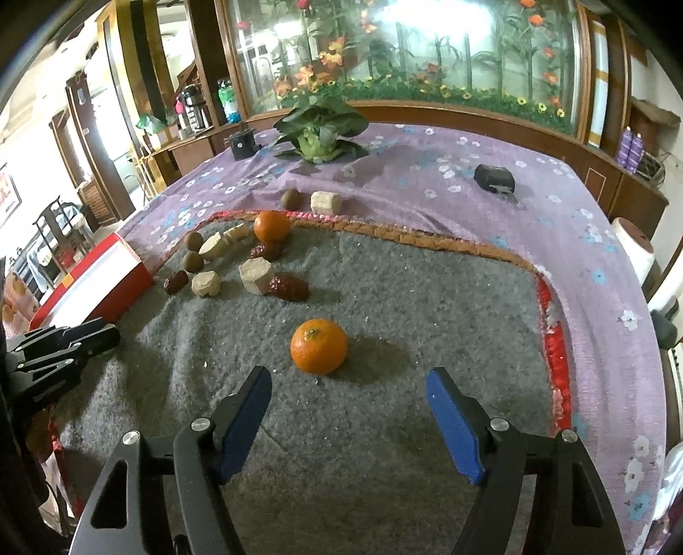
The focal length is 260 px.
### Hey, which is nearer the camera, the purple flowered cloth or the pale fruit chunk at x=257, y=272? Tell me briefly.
The pale fruit chunk, I think.

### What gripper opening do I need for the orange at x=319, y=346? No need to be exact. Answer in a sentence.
My estimate is 33 millimetres.

